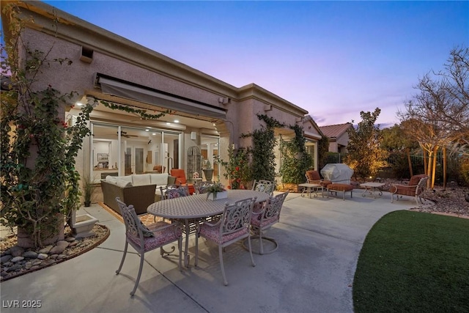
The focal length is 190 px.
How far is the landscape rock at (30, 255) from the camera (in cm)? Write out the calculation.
Edge pixels: (23, 254), (37, 255)
Real size ≈ 24.0 cm
Size in pixels = √((37 − 23)² + (255 − 254)²) = 14 px
Distance = focal length × real size ÷ size in pixels = 190 × 24.0 ÷ 14 = 325.7 cm
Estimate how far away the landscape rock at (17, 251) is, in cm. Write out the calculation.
Edge pixels: (10, 250), (24, 250)
Real size ≈ 23.8 cm
Size in pixels = 24 − 10 = 14 px
Distance = focal length × real size ÷ size in pixels = 190 × 23.8 ÷ 14 = 323.0 cm
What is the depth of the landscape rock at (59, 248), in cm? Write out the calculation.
Edge pixels: (65, 241), (52, 254)
Real size ≈ 32.5 cm
Size in pixels = √((65 − 52)² + (254 − 241)²) = 18 px
Distance = focal length × real size ÷ size in pixels = 190 × 32.5 ÷ 18 = 343.1 cm
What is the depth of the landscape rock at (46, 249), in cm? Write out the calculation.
Edge pixels: (39, 253), (53, 245)
Real size ≈ 27.4 cm
Size in pixels = √((53 − 39)² + (253 − 245)²) = 16 px
Distance = focal length × real size ÷ size in pixels = 190 × 27.4 ÷ 16 = 325.4 cm
